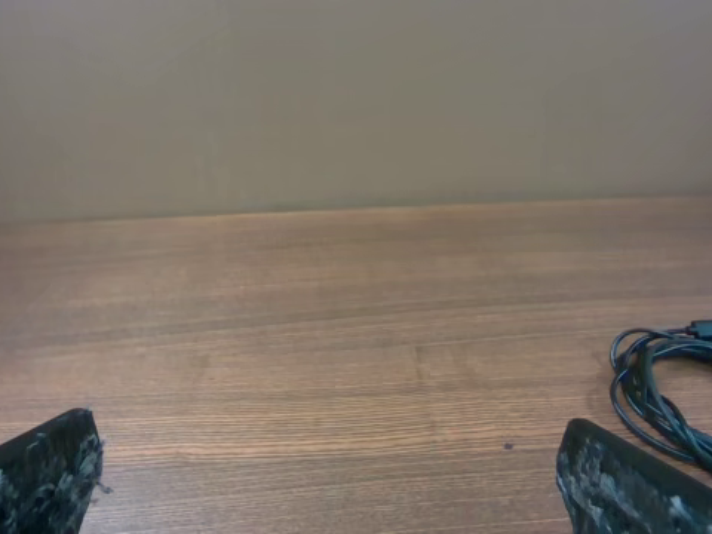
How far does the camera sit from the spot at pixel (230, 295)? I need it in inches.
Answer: about 17.7in
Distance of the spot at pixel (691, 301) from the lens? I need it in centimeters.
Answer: about 43.6cm
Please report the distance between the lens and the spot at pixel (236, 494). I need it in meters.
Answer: about 0.271m
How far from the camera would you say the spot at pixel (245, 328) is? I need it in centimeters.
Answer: about 40.5cm
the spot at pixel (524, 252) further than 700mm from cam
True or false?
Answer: false
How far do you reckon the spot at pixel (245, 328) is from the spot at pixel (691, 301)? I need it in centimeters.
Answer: about 39.4cm
